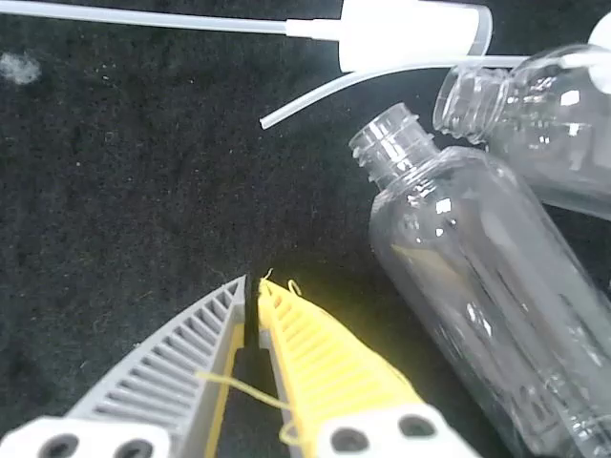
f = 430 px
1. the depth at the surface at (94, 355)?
From where the picture was taken, the surface at (94, 355) is about 148 millimeters away.
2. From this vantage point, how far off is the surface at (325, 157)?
In camera coordinates, the surface at (325, 157) has a depth of 149 millimeters.
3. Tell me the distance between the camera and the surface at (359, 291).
Looking through the camera, the surface at (359, 291) is about 149 millimeters away.
